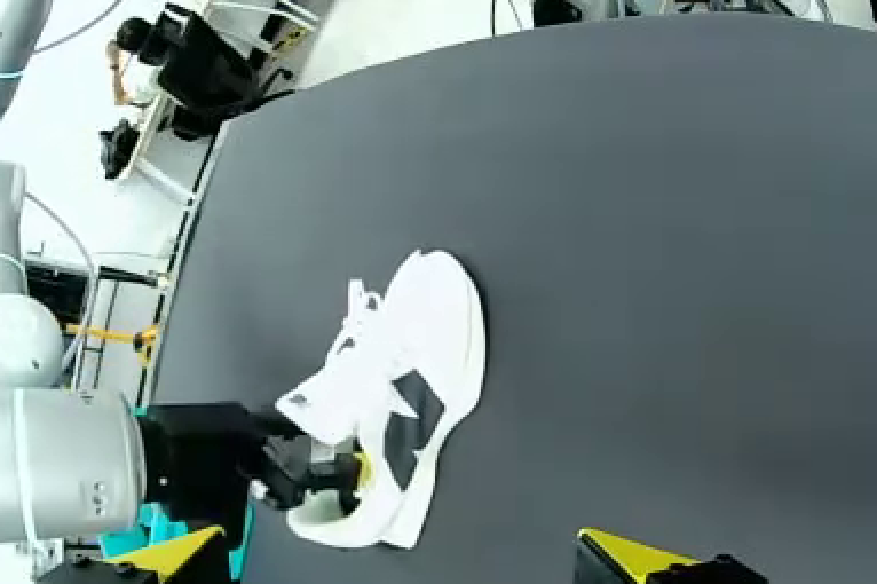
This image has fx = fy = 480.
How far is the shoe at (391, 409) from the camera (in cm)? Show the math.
Actual span: about 28.8 cm
Edges: (332, 545), (456, 262)
Span in the image = sqrt((456 - 332)^2 + (545 - 262)^2) = 309 px
Distance = focal length * actual span / span in the image = 480 * 28.8 / 309 = 44.7 cm
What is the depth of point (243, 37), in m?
2.853
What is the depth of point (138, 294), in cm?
297.2
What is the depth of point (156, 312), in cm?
309.6
